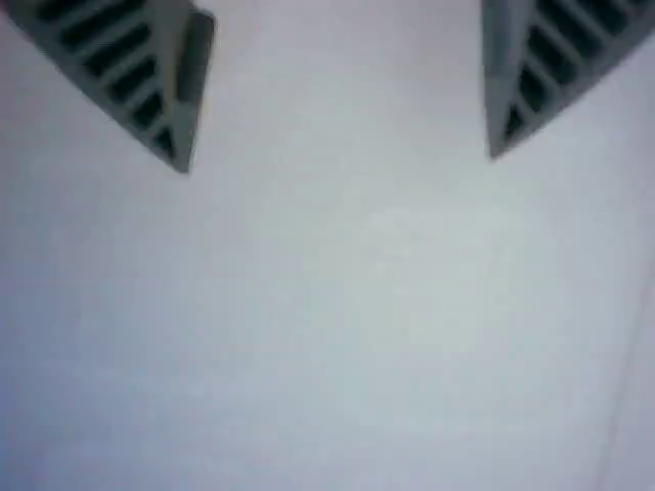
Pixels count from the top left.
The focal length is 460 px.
**From where this photo was taken, how far away is the surface at (599, 198)?**
About 21 cm from the camera.

**Based on this photo, what's the distance between the surface at (298, 141) and the surface at (599, 198)?**
About 14 cm apart.

**i need the depth for the surface at (443, 177)**
21 cm or so.

